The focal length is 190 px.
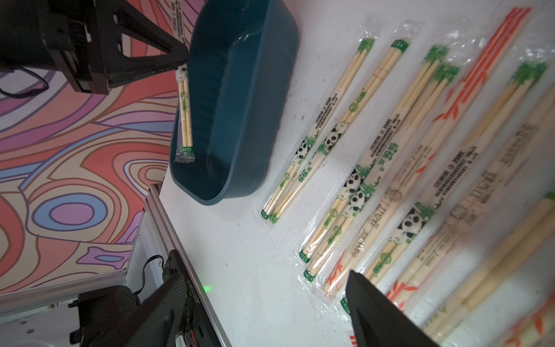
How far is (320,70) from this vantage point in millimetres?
216

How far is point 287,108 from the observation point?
0.240 meters

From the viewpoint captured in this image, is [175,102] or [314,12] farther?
[175,102]

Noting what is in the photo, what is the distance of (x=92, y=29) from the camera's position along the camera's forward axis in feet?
0.502

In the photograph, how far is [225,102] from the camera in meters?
0.329

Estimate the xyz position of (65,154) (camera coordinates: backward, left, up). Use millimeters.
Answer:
(-373, 393, 34)

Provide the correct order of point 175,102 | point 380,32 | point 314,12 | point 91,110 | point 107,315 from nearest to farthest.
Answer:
point 380,32 < point 314,12 < point 107,315 < point 91,110 < point 175,102

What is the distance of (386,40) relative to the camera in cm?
17.5

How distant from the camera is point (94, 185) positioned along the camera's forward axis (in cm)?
42.7

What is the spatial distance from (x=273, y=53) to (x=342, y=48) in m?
0.071

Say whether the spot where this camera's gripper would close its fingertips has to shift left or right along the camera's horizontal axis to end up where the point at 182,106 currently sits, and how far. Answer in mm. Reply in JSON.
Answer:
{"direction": "left", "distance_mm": 97}

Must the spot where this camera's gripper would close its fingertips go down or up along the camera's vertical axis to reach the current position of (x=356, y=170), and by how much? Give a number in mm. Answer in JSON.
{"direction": "up", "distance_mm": 53}

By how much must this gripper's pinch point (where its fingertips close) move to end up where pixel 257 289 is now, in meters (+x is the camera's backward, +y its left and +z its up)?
(-0.147, 0.016, -0.084)

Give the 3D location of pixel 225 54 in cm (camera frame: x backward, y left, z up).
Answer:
(-32.2, 7.3, 18.4)

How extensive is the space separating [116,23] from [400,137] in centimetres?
25.7

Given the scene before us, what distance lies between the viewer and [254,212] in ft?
0.848

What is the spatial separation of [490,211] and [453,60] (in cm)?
10.2

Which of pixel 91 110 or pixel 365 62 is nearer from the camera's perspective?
pixel 365 62

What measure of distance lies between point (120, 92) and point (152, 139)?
107 mm

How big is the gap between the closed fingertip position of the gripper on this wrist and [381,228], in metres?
0.112

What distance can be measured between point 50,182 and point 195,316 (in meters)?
0.372

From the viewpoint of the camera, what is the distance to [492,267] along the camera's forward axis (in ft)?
0.387

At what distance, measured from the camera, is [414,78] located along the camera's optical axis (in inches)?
6.18

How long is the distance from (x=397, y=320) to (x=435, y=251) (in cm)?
9.7

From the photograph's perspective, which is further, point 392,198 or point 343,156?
point 343,156

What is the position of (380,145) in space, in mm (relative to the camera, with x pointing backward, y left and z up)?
(-167, -95, 22)

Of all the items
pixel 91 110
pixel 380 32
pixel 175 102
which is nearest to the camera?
pixel 380 32
